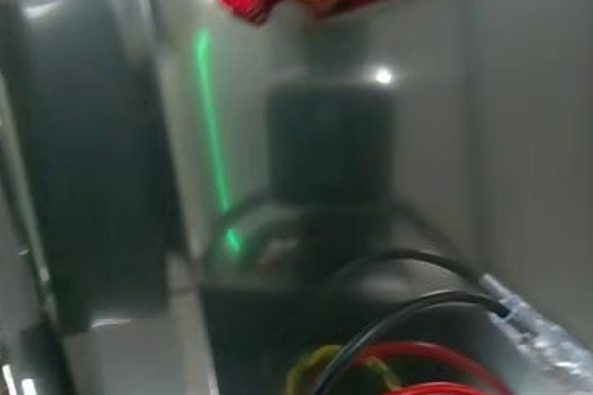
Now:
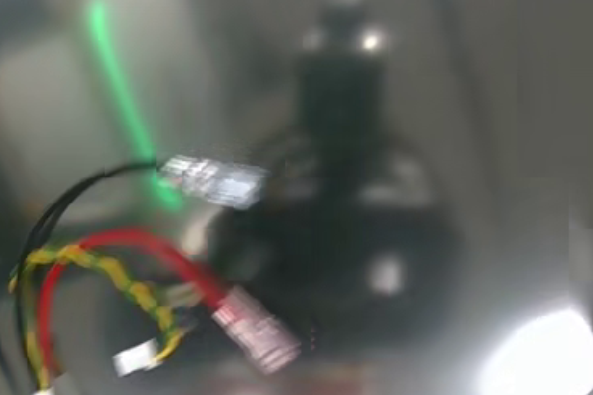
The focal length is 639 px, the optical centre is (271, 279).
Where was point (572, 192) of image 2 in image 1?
out of view
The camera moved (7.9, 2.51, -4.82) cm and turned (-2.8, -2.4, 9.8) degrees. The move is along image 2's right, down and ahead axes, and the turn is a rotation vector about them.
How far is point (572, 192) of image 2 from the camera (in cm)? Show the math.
Same point in image 1: out of view, so can't triangulate
Depth ~ 14.4 cm
